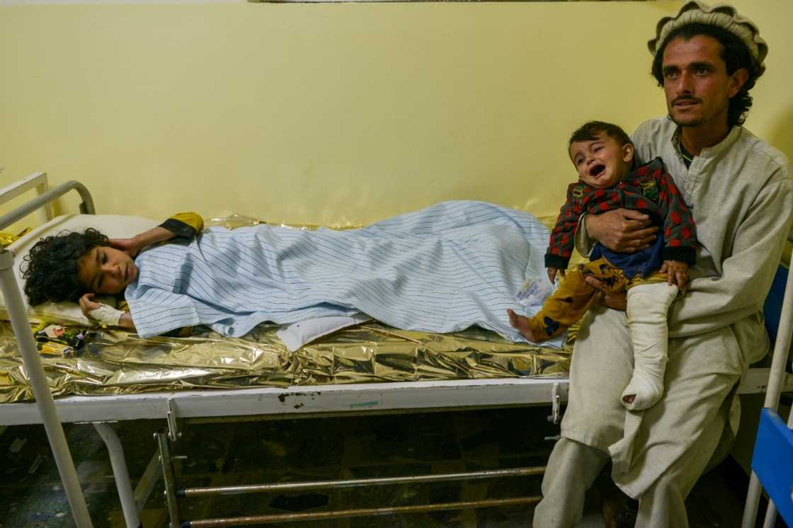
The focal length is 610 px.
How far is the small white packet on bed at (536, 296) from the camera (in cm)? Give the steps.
Opposite edges: (546, 278), (522, 312)
Actual size ≈ 13.5 cm
Apparent size = √((546 − 522)² + (312 − 278)²) = 42 px
Distance = focal length × actual size / apparent size = 610 × 13.5 / 42 = 196.1 cm
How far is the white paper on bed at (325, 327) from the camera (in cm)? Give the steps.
Opposite edges: (286, 348), (365, 315)
Actual size ≈ 25.2 cm
Apparent size = √((365 − 286)² + (348 − 315)²) = 86 px
Distance = focal length × actual size / apparent size = 610 × 25.2 / 86 = 178.7 cm
